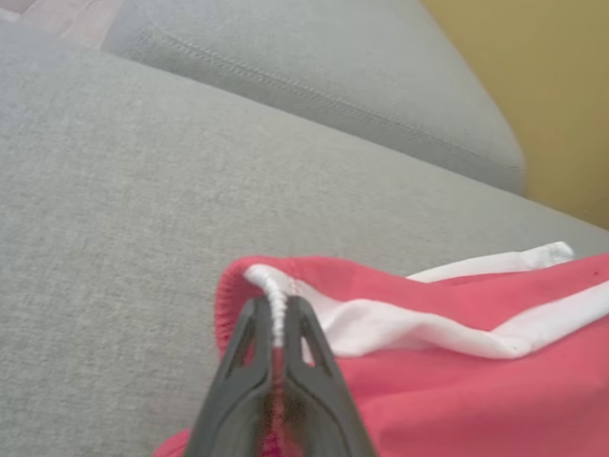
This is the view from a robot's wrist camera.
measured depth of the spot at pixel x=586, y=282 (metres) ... 0.217
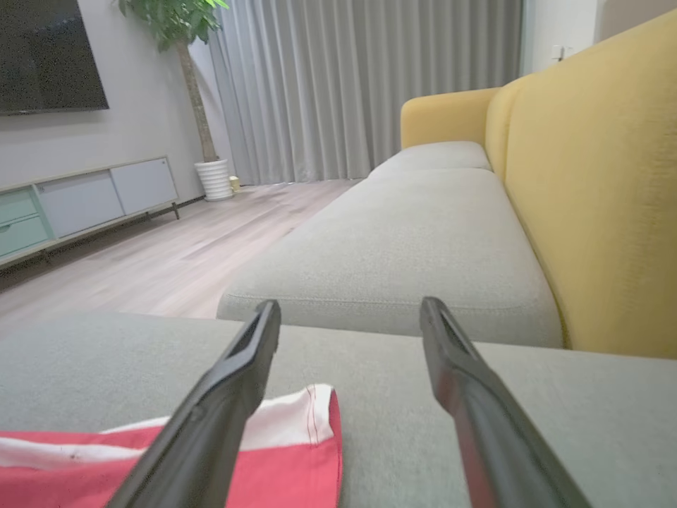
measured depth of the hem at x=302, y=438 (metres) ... 0.215
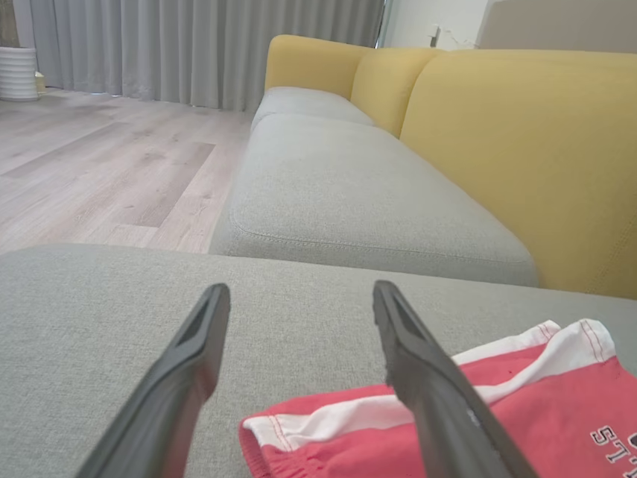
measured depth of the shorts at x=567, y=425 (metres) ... 0.223
